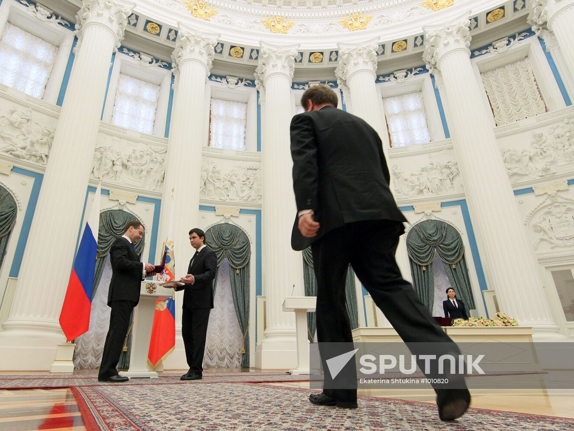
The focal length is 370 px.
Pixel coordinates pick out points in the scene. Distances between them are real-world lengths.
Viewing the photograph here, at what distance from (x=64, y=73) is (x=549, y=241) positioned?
12.1 meters

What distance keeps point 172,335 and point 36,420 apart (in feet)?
11.6

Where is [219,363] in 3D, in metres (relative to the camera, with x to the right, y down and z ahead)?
(-1.53, 3.38, 8.44)

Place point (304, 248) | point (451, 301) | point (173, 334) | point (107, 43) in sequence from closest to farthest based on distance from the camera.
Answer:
point (304, 248), point (173, 334), point (451, 301), point (107, 43)

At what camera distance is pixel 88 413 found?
1375 mm

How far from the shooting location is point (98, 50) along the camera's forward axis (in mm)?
8268

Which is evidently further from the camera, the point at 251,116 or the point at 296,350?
the point at 251,116

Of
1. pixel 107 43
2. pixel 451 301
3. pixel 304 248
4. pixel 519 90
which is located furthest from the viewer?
pixel 519 90

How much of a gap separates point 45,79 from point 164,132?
2917mm

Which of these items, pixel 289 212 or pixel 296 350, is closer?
pixel 296 350

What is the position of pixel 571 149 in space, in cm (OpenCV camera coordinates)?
(676, -157, 875)

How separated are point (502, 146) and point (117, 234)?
9.72 meters

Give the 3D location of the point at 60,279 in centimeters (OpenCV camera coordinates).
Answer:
(-387, 110, 634)

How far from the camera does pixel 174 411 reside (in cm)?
137

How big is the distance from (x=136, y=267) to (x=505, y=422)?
125 inches

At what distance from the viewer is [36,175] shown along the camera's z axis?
7803 mm

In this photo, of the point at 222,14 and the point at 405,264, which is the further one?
the point at 222,14

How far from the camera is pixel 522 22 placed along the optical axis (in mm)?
10317

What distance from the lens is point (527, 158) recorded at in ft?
30.1

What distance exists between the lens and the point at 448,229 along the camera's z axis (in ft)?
30.8

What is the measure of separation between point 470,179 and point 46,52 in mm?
10829

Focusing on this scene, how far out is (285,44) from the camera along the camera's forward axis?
1066 centimetres

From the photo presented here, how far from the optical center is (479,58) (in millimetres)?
10689
